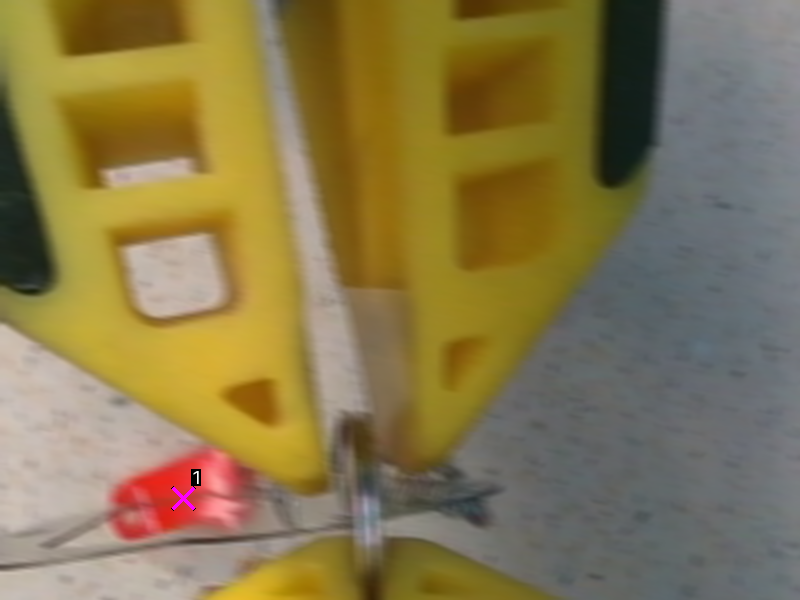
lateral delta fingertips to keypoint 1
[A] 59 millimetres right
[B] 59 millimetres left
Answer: [B]
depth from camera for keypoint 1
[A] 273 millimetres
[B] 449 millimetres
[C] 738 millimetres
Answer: [A]
